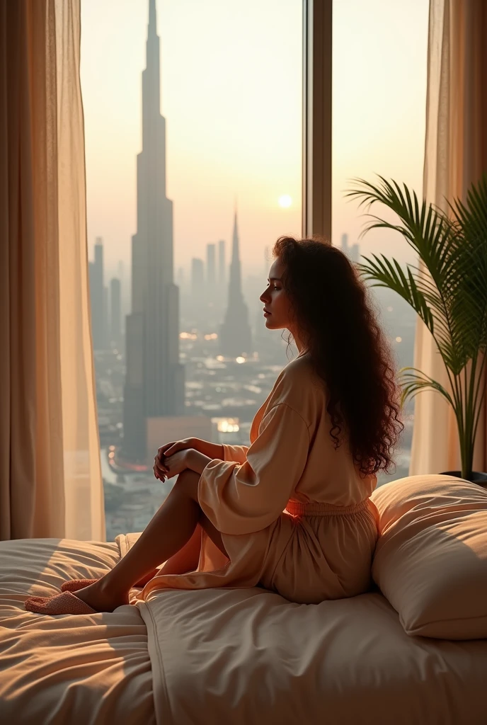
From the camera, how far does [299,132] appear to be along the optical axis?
347 centimetres

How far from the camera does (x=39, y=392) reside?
3.04 meters

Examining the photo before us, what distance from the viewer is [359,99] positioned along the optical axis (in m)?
3.48

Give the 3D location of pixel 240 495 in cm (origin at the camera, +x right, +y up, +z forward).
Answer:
(-1, -33, 177)

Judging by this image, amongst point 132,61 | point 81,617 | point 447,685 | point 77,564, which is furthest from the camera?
point 132,61

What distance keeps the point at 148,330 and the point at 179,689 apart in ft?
7.21

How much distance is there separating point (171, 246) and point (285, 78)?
97cm

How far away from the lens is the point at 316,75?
3.35 meters

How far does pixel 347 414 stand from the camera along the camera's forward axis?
5.96 ft

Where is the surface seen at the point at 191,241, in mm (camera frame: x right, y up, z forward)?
(-241, 563, 3340)

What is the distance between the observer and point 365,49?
346 centimetres

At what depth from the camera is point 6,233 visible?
2.89 metres

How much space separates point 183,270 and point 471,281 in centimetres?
128

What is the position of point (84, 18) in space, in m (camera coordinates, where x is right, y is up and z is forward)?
(-0.70, 1.52, 3.17)

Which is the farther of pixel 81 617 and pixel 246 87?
pixel 246 87

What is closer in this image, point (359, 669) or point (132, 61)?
point (359, 669)

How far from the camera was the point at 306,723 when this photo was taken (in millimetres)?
1286

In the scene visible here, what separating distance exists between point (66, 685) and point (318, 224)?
8.38 feet

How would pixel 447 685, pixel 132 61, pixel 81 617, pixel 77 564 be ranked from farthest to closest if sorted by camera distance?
1. pixel 132 61
2. pixel 77 564
3. pixel 81 617
4. pixel 447 685

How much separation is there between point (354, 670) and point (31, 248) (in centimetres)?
218

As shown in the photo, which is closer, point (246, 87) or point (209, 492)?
point (209, 492)

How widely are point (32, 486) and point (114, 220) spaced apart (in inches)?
47.8

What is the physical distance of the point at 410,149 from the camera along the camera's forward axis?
3566 millimetres
